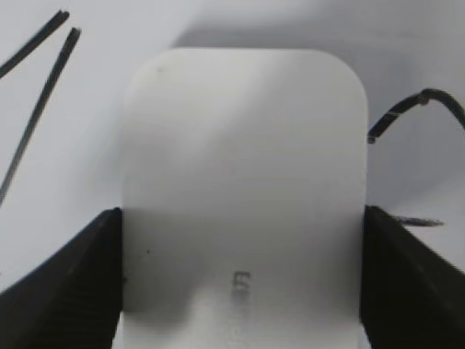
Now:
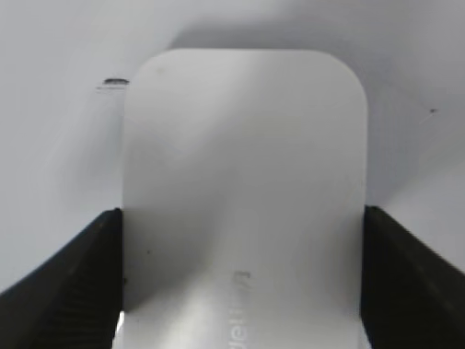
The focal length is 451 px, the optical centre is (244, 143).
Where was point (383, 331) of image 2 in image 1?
on the gripper
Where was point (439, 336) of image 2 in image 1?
on the gripper
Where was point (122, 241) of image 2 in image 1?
on the gripper
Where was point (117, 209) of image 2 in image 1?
on the gripper
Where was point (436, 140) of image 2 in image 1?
out of view
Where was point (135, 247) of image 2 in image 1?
moved
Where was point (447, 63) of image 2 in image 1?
out of view
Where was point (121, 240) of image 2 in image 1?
on the gripper
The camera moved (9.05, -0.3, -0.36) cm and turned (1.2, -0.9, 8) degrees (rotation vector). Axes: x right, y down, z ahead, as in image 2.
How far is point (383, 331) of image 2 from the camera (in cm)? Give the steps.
Same point in image 1: it moves with the camera, so can't triangulate
Depth by eye ~ 10.1 cm
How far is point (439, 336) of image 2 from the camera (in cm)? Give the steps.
Same point in image 1: it moves with the camera, so can't triangulate
Depth by eye ~ 7.6 cm
